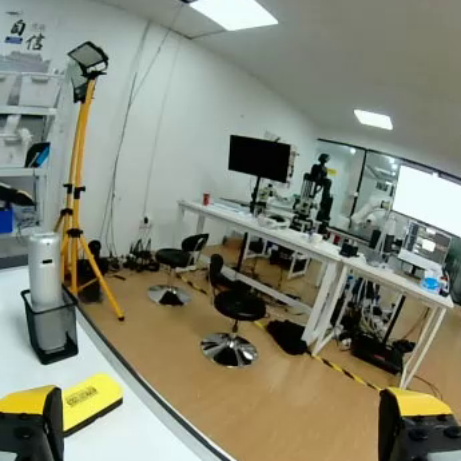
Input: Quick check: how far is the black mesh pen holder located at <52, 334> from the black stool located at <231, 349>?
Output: I get 147.6 centimeters.
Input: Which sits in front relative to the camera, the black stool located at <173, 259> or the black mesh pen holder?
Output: The black mesh pen holder, it seems.
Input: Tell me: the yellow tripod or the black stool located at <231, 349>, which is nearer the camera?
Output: I'd say the black stool.
